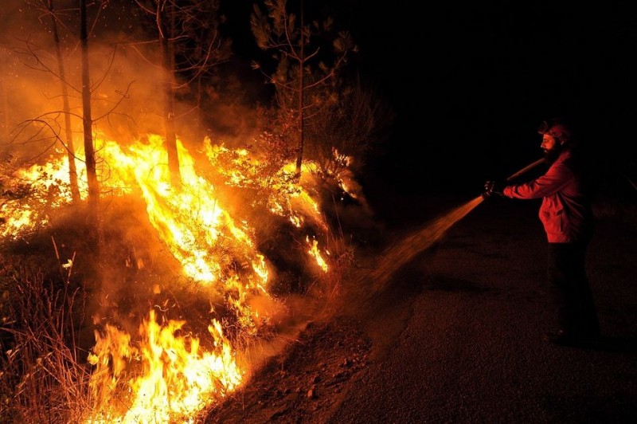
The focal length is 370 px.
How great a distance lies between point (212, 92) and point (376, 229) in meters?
6.35

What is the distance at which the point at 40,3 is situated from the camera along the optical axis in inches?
205

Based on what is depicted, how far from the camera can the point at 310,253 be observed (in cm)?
695

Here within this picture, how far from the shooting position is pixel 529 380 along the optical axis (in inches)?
136

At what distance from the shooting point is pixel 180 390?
3781 millimetres

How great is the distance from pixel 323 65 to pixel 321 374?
743 cm

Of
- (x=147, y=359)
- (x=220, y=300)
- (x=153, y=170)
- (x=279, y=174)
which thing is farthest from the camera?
(x=279, y=174)

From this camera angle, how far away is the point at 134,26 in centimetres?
816

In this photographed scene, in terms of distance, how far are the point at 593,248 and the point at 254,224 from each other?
6.72 meters

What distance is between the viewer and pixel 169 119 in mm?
6750

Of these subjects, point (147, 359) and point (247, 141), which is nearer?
point (147, 359)

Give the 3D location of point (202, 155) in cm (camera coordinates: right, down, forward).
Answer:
(-264, -128, 849)

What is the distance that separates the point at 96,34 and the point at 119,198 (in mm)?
3732

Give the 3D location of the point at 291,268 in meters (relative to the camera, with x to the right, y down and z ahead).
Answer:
(-0.48, 0.98, 6.48)

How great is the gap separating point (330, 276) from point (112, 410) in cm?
359

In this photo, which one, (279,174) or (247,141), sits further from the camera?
(247,141)

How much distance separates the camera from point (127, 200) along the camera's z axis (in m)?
6.57

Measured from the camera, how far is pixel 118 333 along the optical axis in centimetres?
425

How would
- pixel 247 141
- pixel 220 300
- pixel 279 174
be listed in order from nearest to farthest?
pixel 220 300 < pixel 279 174 < pixel 247 141

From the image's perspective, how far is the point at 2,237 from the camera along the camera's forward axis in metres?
5.22

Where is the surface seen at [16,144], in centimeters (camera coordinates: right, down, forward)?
(-513, -114, 632)

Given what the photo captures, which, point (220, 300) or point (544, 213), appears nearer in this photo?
point (544, 213)

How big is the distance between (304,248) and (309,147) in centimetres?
492
